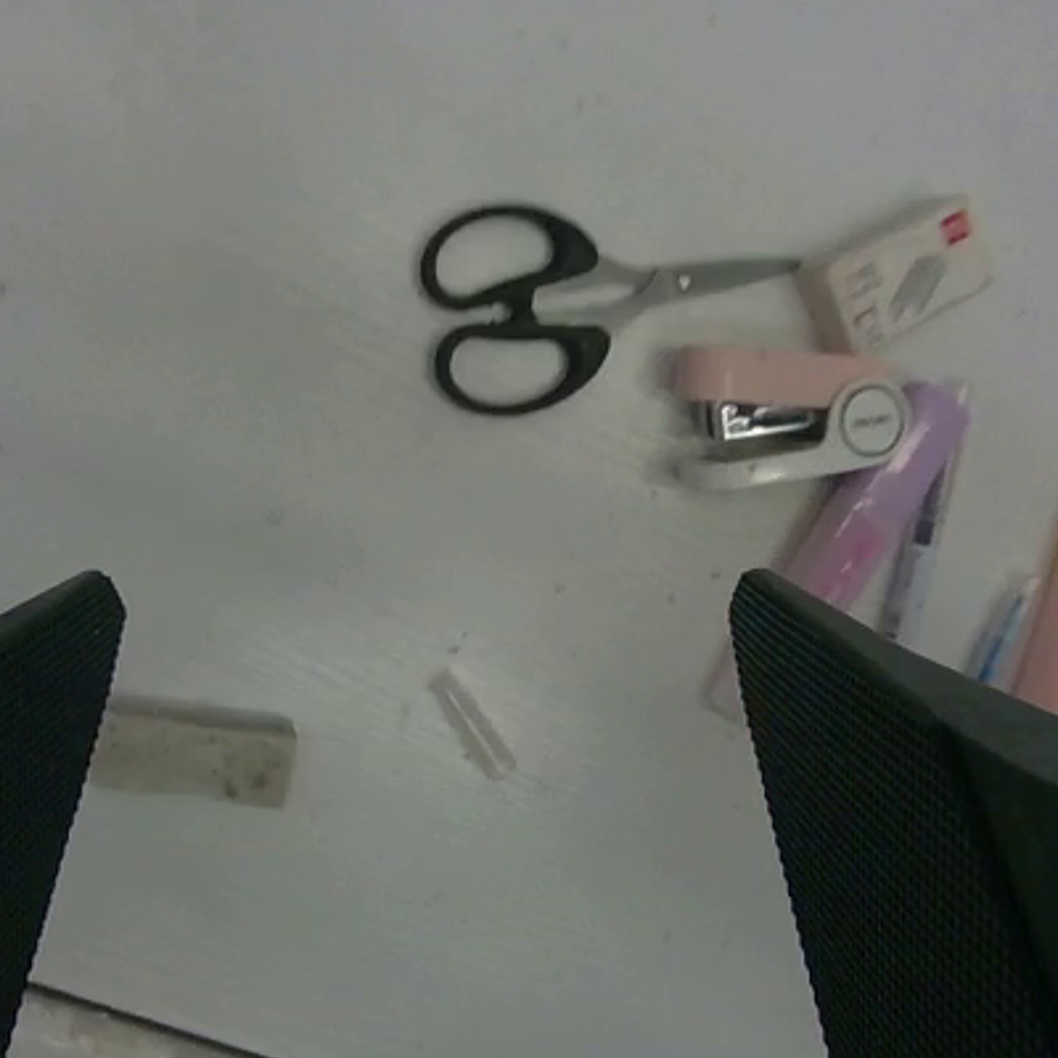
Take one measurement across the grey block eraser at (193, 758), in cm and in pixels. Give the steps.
Actual span: about 2.4 cm
Opposite edges: (190, 794), (200, 704)
Apparent span = sqrt((200 - 190)^2 + (794 - 704)^2) = 91 px
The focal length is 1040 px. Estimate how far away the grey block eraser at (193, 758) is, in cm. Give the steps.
Distance from the camera = focal length * actual span / apparent span = 1040 * 2.4 / 91 = 27.4 cm
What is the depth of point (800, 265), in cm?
31.0
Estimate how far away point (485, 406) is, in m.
0.292
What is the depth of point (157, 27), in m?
0.264
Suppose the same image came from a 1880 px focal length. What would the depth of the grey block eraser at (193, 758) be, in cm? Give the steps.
Distance from the camera = focal length * actual span / apparent span = 1880 * 2.4 / 91 = 49.6 cm
